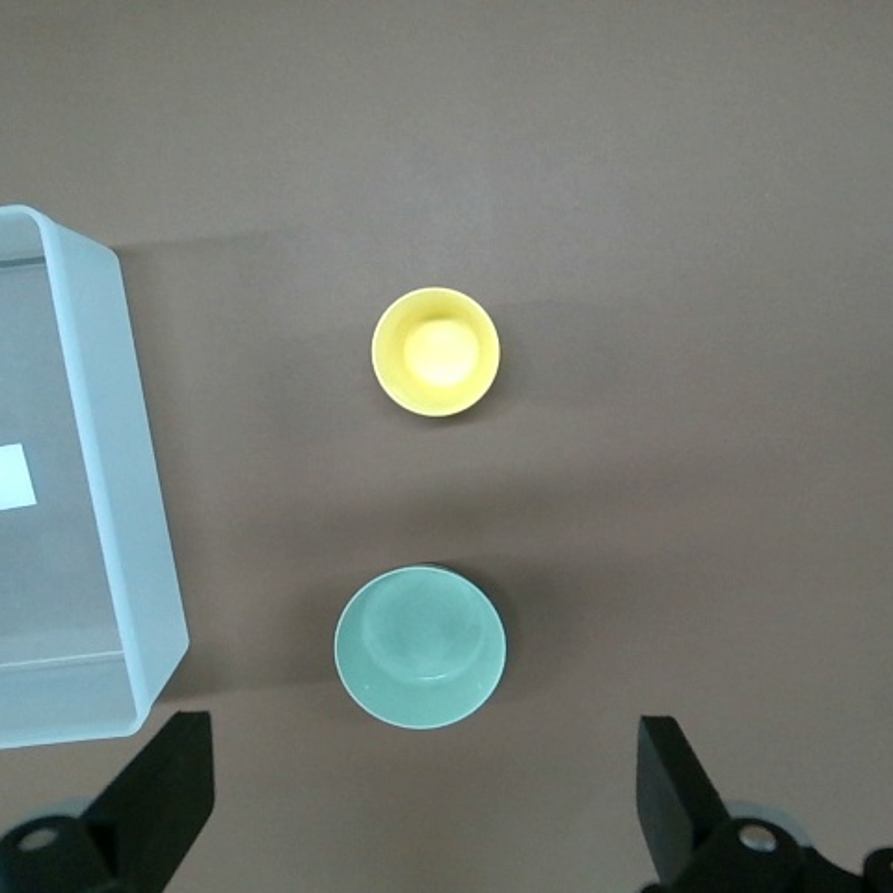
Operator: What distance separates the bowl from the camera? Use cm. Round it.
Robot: 55
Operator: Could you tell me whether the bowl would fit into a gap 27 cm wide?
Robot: yes
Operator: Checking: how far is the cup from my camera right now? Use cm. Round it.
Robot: 51
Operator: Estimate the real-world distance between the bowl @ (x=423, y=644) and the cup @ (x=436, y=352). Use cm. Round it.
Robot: 22
